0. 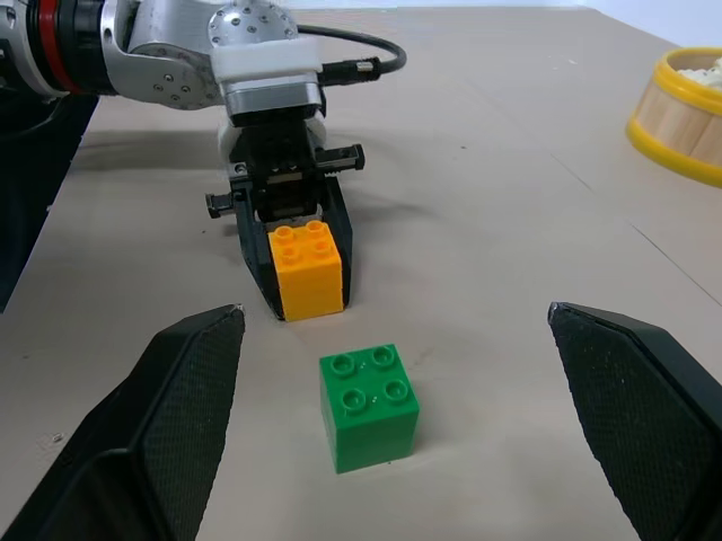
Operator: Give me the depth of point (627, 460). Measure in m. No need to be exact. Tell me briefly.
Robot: 0.07 m.
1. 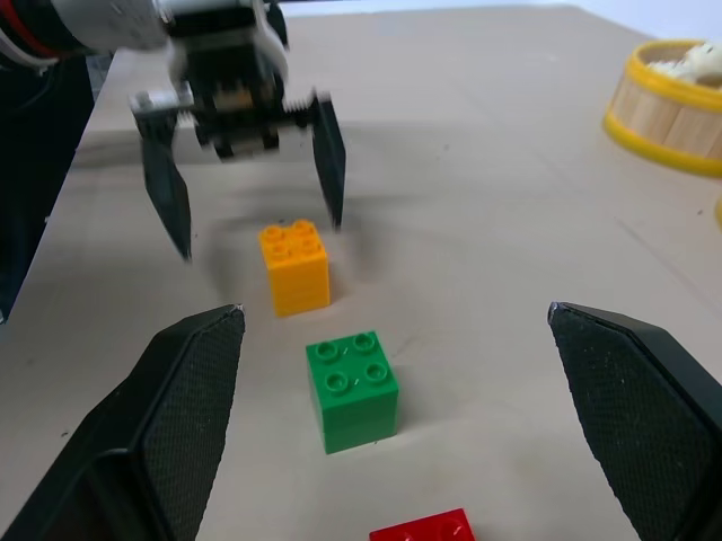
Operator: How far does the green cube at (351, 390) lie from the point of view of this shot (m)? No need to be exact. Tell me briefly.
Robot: The camera is 0.17 m from the green cube at (351, 390).
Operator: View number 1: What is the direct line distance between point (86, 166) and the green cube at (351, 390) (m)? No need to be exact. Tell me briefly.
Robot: Around 0.31 m, point to point.
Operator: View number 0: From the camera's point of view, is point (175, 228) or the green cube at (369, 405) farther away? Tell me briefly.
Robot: Probably point (175, 228).
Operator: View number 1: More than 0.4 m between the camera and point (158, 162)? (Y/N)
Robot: N
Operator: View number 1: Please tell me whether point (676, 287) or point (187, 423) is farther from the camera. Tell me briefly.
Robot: Farther: point (676, 287)
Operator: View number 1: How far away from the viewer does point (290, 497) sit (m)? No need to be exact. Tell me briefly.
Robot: 0.17 m.
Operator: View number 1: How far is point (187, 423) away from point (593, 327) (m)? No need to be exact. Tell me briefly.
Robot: Close to 0.07 m.
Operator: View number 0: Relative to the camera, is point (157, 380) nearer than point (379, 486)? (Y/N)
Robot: Y
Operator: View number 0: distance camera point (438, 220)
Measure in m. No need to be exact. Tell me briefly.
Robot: I'd estimate 0.29 m.
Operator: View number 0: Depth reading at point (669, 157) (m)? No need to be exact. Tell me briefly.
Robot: About 0.38 m.
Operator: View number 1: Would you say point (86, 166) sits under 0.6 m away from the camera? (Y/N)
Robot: Y
